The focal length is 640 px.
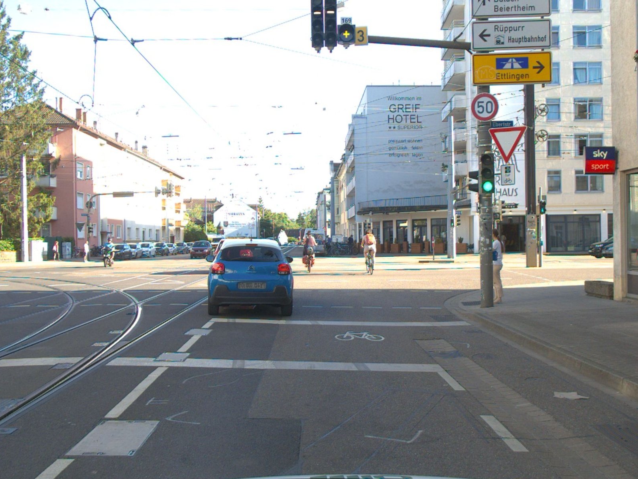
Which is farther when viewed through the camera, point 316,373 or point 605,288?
point 605,288

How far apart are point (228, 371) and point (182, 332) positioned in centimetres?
321

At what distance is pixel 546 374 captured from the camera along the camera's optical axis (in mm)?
7450

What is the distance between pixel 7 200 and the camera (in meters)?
53.8

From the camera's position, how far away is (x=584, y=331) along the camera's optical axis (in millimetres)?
9616

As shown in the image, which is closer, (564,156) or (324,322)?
(324,322)

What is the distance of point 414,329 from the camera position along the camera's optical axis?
37.5 feet

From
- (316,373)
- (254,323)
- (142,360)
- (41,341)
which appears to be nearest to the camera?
(316,373)

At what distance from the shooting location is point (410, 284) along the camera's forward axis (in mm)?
20689

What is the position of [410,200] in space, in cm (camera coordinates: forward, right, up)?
(6463, 915, 371)

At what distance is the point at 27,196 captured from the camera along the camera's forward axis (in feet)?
168

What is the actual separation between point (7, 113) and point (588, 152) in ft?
161

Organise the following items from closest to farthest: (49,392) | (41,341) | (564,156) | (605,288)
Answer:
(49,392), (41,341), (605,288), (564,156)

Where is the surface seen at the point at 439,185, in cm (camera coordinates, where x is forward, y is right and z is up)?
(6480, 1213, 516)

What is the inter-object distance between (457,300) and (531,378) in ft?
29.5

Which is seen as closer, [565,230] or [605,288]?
[605,288]

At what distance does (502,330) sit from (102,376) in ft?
21.4

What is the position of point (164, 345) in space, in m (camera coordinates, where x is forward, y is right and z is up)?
(9.35, -2.23, -1.46)

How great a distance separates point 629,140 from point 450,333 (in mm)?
5840

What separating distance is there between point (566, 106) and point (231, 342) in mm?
49032

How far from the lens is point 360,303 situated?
50.9ft

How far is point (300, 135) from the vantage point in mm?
57495

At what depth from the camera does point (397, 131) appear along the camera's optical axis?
64.6 meters
